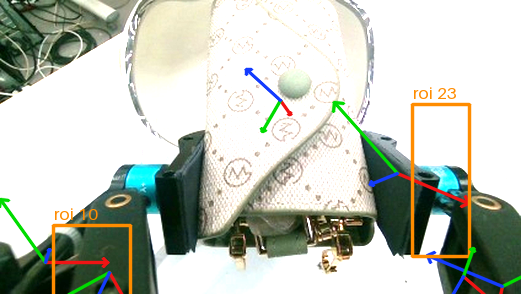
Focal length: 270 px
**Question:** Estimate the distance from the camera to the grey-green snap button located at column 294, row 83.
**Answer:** 8.3 centimetres

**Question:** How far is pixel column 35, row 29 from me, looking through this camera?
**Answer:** 117.6 centimetres

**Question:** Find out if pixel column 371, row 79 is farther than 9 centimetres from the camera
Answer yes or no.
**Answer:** Yes

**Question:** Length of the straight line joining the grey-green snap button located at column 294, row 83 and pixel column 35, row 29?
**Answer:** 157.2 centimetres

